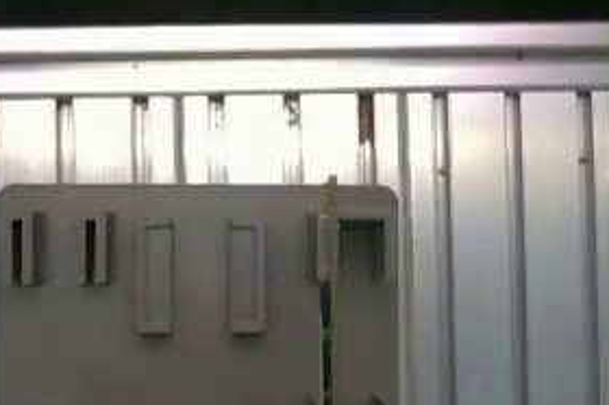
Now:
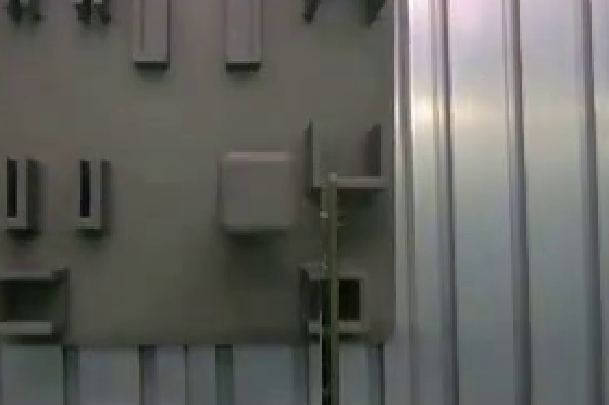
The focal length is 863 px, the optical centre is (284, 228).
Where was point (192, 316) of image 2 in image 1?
out of view
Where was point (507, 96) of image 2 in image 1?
[513, 345]
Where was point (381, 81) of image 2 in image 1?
[386, 338]
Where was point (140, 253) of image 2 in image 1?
out of view
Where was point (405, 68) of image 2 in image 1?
[410, 320]
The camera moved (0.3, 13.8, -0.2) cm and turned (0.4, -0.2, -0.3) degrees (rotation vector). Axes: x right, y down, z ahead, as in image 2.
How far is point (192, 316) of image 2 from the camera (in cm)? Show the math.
In image 1: out of view, so can't triangulate
Depth by eye ≈ 44.4 cm
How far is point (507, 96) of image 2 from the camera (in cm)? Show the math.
In image 1: (513, 345)
Lens distortion: small
Corrected for the turn = (513, 345) rotated by (-0.4, 0.2, 0.3) degrees = (516, 352)
Shift in y = 352 − 96 = 256 px
Pixels from centre = 352 − 228 = 124 px
Depth = (focal length × move down − pixels from centre × move ahead) ÷ shift = (863 × 13.8 − 124 × (-0.2)) ÷ 256 = (11909.4 − (-24.8)) ÷ 256 = 11934.2 ÷ 256 = 46.6 cm
